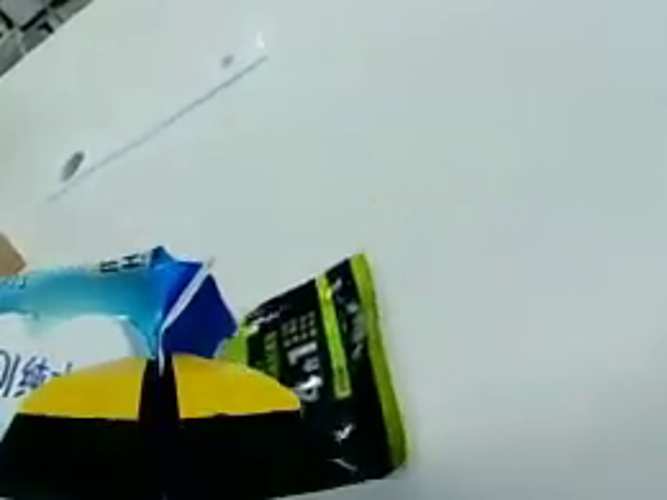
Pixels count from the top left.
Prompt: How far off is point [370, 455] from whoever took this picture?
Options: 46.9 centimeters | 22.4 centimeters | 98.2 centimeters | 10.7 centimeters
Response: 22.4 centimeters

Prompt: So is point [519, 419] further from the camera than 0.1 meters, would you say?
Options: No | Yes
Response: Yes

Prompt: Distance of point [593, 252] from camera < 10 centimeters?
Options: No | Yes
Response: No

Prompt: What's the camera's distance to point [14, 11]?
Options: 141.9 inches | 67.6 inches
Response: 141.9 inches

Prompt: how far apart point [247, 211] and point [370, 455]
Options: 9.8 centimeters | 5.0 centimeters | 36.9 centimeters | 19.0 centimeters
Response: 19.0 centimeters

